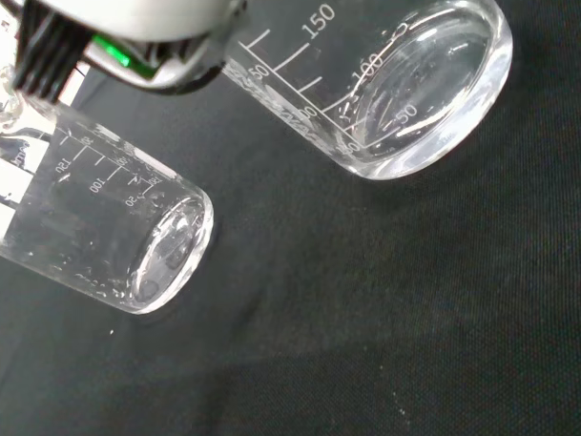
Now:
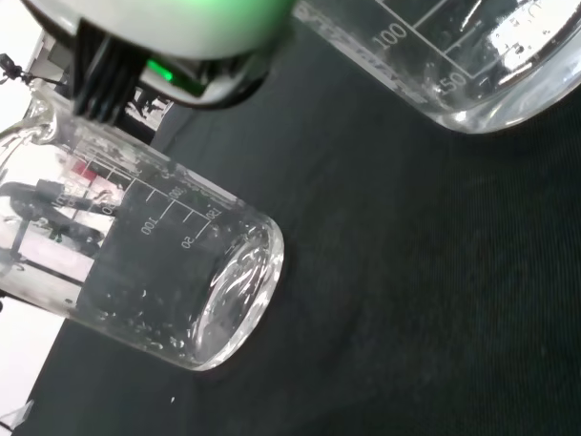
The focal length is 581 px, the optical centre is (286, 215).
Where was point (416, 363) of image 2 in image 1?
[293, 340]
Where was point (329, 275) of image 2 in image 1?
[245, 254]
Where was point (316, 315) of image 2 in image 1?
[231, 285]
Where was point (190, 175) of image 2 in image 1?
[136, 152]
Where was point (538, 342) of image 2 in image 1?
[365, 342]
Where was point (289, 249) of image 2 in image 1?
[217, 222]
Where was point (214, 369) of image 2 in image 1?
[147, 314]
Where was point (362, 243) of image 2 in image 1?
[273, 235]
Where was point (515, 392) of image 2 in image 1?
[346, 372]
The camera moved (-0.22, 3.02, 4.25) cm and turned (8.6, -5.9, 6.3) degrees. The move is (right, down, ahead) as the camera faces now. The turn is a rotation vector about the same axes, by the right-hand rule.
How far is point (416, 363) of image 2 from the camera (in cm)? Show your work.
Match in image 1: (293, 340)
Lens distortion: small
Without the rotation = (293, 340) rotated by (-8.6, 5.9, -6.3) degrees = (374, 431)
Disparity in y = 431 - 363 = 68 px
Pixels from centre = 431 - 215 = 216 px
Depth = (focal length * move down - pixels from centre * move ahead) / disparity = (581 * 3.02 - 216 * 4.25) / 68 = (1754.62 - 918) / 68 = 836.62 / 68 = 12.3 cm
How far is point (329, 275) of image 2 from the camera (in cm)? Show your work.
Match in image 1: (245, 254)
Lens distortion: small
Without the rotation = (245, 254) rotated by (-8.6, 5.9, -6.3) degrees = (314, 344)
Disparity in y = 344 - 275 = 69 px
Pixels from centre = 344 - 215 = 129 px
Depth = (focal length * move down - pixels from centre * move ahead) / disparity = (581 * 3.02 - 129 * 4.25) / 69 = (1754.62 - 548.25) / 69 = 1206.37 / 69 = 17.5 cm
